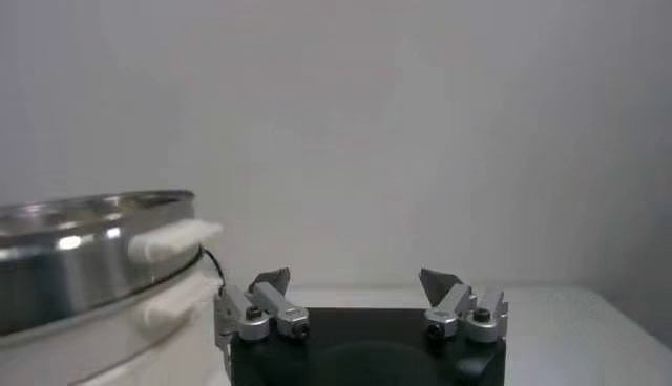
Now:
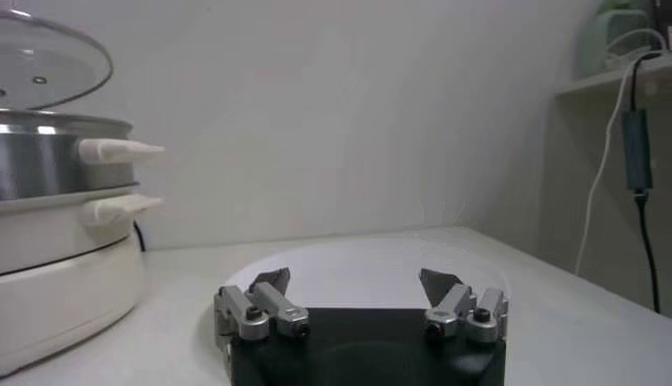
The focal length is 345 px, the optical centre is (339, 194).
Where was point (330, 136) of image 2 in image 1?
[416, 175]
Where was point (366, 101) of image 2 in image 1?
[462, 132]
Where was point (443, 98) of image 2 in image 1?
[566, 124]
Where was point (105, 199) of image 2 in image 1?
[157, 297]
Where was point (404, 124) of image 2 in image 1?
[511, 158]
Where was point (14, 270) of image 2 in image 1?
[66, 385]
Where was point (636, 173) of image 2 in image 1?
out of view
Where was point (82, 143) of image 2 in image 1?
[132, 243]
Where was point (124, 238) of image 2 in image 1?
[182, 324]
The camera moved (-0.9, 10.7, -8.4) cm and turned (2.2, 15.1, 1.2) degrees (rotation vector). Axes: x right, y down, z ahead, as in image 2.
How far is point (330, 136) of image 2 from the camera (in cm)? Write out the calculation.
Same point in image 1: (416, 175)
Lens distortion: small
Without the rotation = (416, 175) rotated by (-2.2, -15.1, -1.2) degrees = (324, 188)
Parallax in y = 188 - 136 = 52 px
Pixels from centre = 188 - 194 = -6 px
Depth = (focal length × move down - pixels from centre × move ahead) / parallax = (345 × 10.7 - (-6) × (-8.4)) / 52 = (3691.5 - 50.4) / 52 = 3641.1 / 52 = 70.0 cm
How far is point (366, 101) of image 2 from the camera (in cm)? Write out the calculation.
Same point in image 1: (462, 132)
Lens distortion: small
Without the rotation = (462, 132) rotated by (-2.2, -15.1, -1.2) degrees = (365, 147)
Parallax in y = 147 - 101 = 46 px
Pixels from centre = 147 - 194 = -47 px
Depth = (focal length × move down - pixels from centre × move ahead) / parallax = (345 × 10.7 - (-47) × (-8.4)) / 46 = (3691.5 - 394.8) / 46 = 3296.7 / 46 = 71.7 cm
